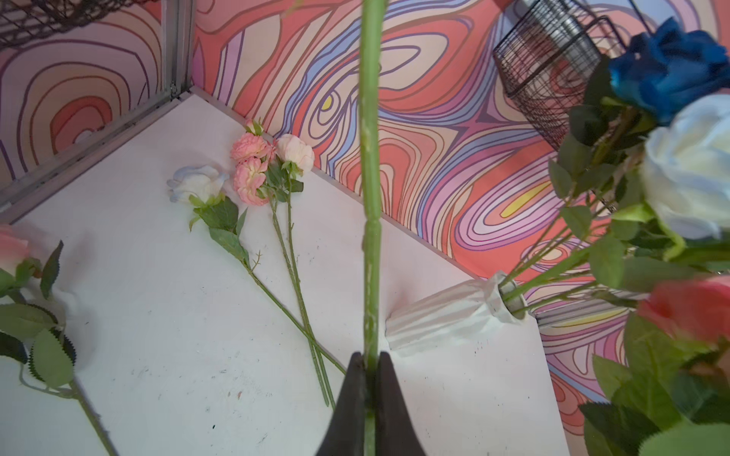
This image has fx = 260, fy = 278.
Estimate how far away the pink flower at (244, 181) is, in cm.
41.9
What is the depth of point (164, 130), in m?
0.435
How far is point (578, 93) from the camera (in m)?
0.420
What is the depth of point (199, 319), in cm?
34.0
